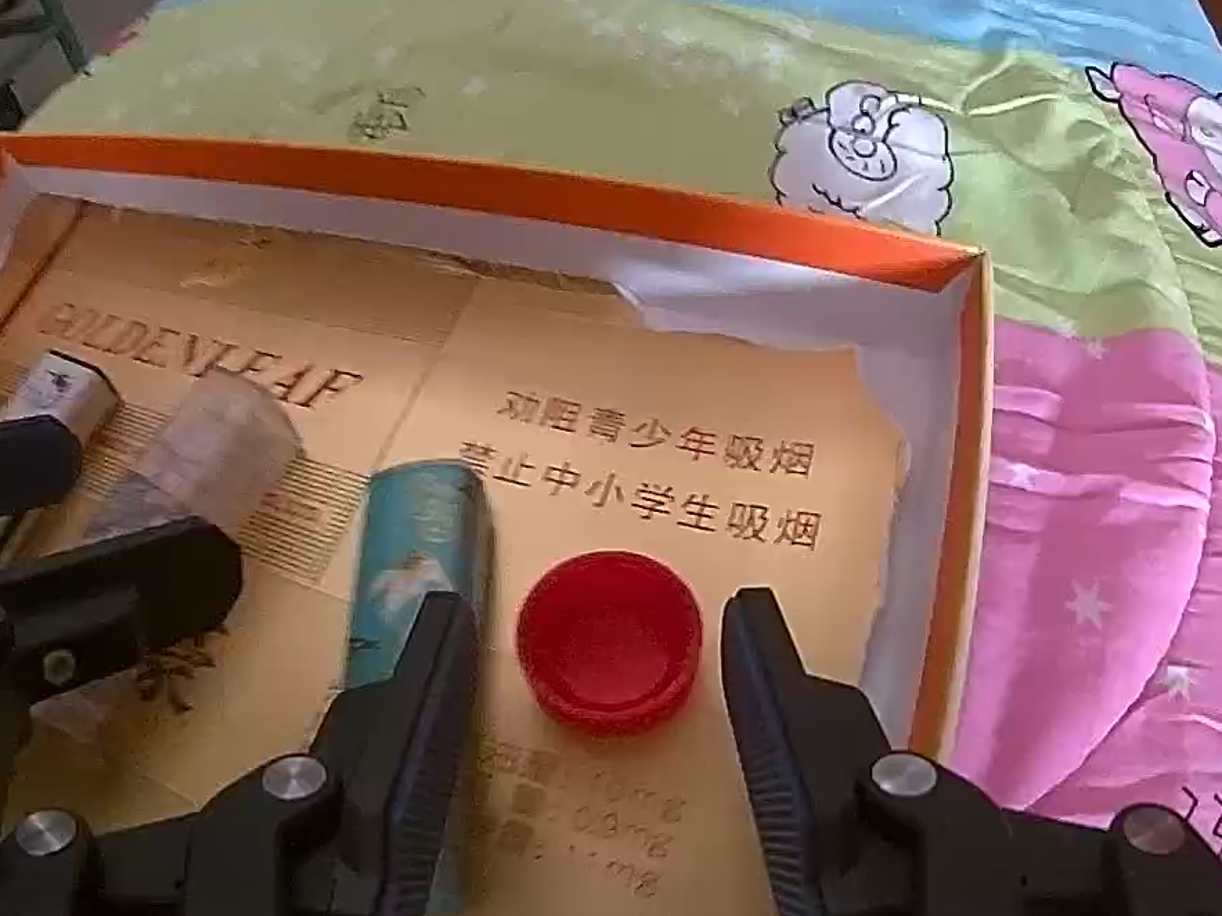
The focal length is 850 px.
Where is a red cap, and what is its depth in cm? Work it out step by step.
Position in the image: (611, 624)
Edges: (518, 642), (700, 642)
Apparent size = 700 - 518 = 182 px
Physical size ≈ 3.0 cm
Distance = focal length × physical size / apparent size = 850 × 3.0 / 182 = 14.0 cm
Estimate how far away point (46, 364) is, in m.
0.185
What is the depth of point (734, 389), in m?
0.174
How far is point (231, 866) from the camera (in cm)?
6.3
